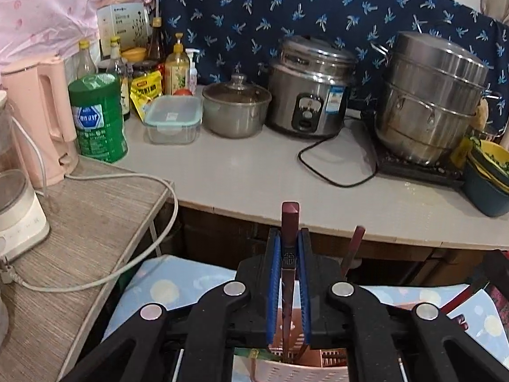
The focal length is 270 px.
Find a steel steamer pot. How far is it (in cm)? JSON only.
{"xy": [434, 81], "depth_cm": 55.1}
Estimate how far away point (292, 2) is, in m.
0.81
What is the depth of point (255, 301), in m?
0.08
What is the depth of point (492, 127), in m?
0.81
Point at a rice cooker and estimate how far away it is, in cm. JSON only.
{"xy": [311, 73], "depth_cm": 66.8}
